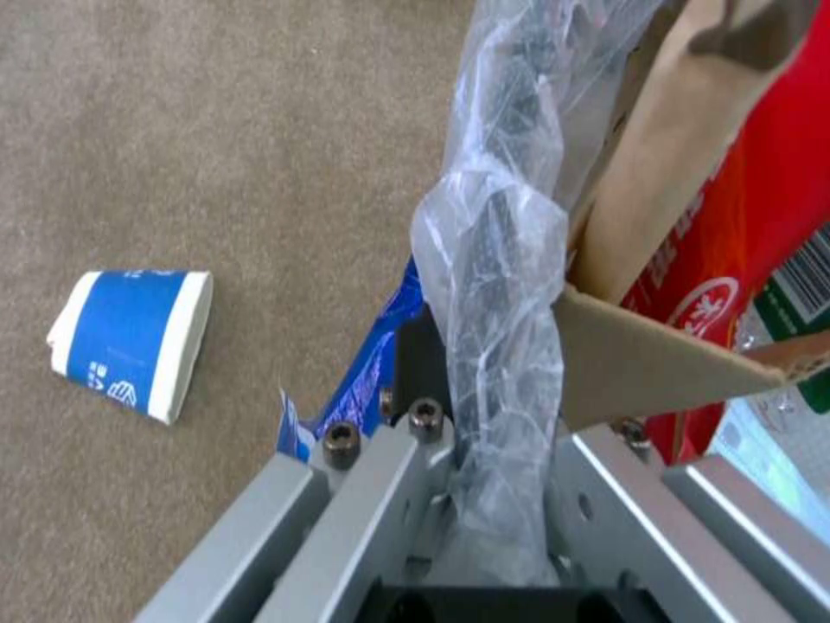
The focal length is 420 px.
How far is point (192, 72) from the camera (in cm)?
51.0
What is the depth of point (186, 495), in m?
0.364
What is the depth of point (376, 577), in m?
0.072
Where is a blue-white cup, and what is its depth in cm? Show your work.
Position in the image: (130, 340)
Endpoints: (61, 311), (199, 351)
Apparent span = √((199 − 61)² + (351 − 311)²) = 144 px
Physical span ≈ 12.3 cm
Depth = focal length × physical span / apparent span = 420 × 12.3 / 144 = 35.9 cm
